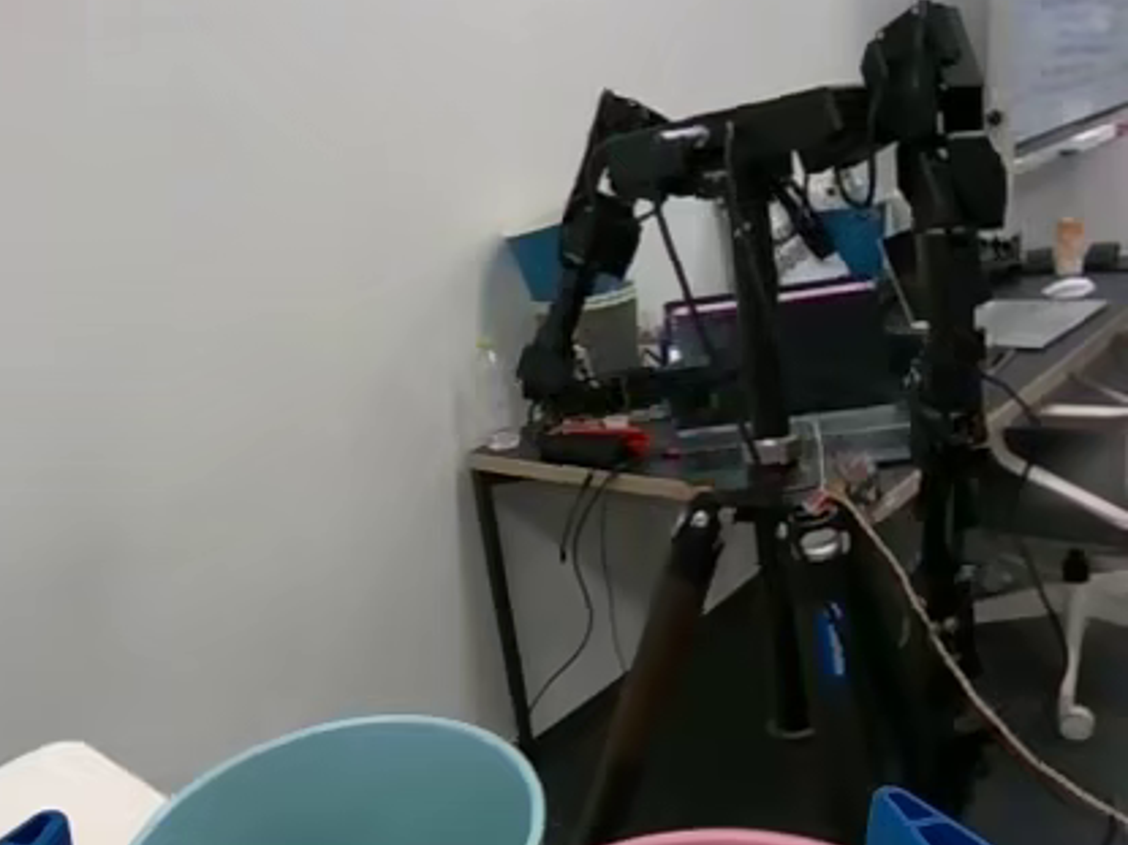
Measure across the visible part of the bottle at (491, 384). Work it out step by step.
Physical size: about 20.6 cm
Opposite edges: (487, 340), (499, 450)
Size in pixels = sqrt((499 - 487)^2 + (450 - 340)^2) = 111 px
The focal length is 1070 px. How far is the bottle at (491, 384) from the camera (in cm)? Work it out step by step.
Depth = focal length * physical size / size in pixels = 1070 * 20.6 / 111 = 198.6 cm
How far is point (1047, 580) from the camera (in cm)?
229.3
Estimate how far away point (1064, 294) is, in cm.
230.0
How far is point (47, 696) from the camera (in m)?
1.517
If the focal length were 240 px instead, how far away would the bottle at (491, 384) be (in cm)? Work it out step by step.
Depth = focal length * physical size / size in pixels = 240 * 20.6 / 111 = 44.5 cm
